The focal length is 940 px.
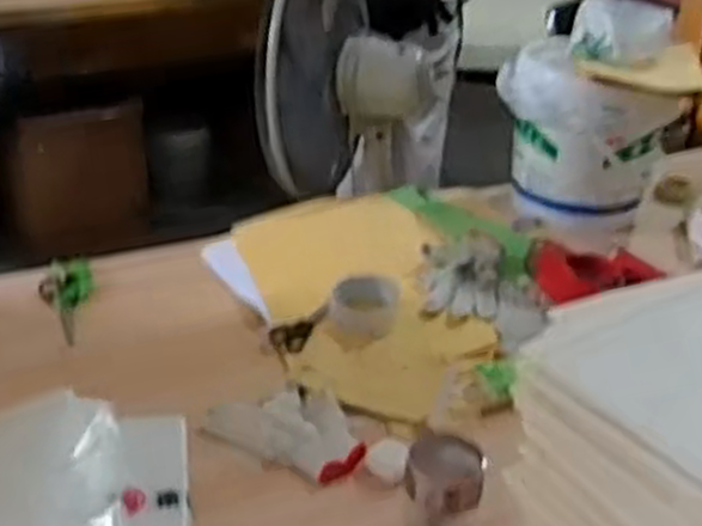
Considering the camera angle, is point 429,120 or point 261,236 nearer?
point 261,236

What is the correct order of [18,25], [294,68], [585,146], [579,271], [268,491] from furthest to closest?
[18,25], [294,68], [585,146], [579,271], [268,491]

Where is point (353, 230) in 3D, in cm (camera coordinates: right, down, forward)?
(0.4, -5.2, 149.9)

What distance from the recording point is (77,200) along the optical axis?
9.342 ft

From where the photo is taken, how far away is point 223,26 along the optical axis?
270.0 centimetres

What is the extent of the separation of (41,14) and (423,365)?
6.089 feet

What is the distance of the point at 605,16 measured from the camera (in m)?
1.405

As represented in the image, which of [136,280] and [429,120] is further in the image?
[429,120]

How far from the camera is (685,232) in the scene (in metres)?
1.458

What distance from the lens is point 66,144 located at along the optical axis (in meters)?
2.746

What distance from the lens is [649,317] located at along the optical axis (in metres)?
0.789

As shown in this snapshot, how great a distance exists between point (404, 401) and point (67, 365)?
0.421 meters

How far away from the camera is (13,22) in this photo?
2.573 m

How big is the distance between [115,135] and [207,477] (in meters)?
2.002

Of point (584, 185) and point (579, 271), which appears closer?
point (579, 271)

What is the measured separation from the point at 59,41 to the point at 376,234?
1453mm

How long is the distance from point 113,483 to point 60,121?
6.447ft

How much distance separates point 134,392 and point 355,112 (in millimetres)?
646

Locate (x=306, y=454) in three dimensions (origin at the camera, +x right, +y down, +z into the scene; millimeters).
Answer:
(-47, 206, 1009)

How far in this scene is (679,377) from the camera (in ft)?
2.569

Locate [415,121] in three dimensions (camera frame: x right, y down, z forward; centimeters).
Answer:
(18.8, -41.4, 276.2)

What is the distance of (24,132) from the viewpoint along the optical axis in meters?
2.688

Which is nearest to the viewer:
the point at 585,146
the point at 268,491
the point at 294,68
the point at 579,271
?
the point at 268,491
